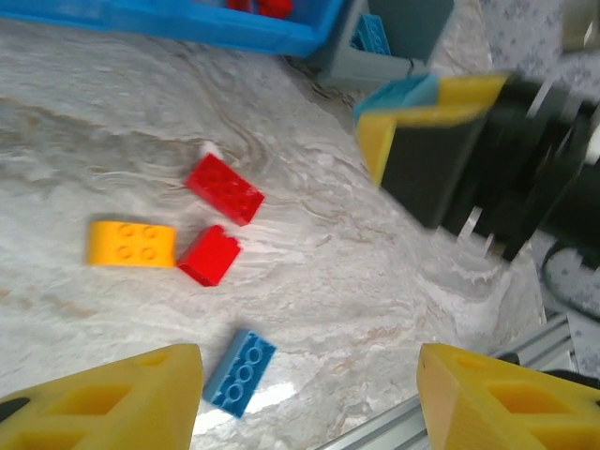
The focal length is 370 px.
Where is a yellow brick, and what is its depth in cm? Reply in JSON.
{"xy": [115, 243], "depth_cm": 26.3}
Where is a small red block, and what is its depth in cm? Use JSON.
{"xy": [213, 180], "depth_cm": 31.0}
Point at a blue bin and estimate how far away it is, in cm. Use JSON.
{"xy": [207, 22], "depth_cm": 29.5}
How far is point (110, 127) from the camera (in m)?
0.29
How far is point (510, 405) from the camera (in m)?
0.07
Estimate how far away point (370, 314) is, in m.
0.41
